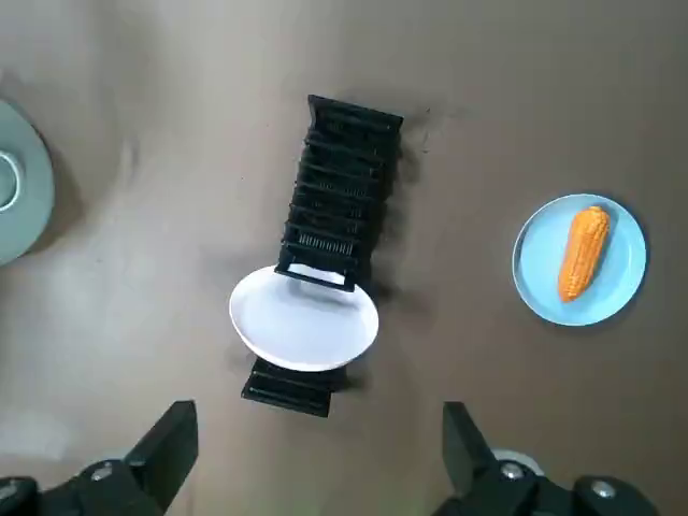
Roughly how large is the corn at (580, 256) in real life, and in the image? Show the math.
True size ≈ 13.2 cm
Opposite edges: (565, 301), (597, 207)
Apparent size = √((597 − 565)² + (301 − 207)²) = 99 px
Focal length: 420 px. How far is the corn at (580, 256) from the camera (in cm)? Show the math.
Depth = focal length × true size ÷ apparent size = 420 × 13.2 ÷ 99 = 56.0 cm
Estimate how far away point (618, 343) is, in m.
0.605
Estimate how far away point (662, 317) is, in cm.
59.9
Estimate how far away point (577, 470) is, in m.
0.630
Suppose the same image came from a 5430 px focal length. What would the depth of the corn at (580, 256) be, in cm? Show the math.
Depth = focal length × true size ÷ apparent size = 5430 × 13.2 ÷ 99 = 724.0 cm
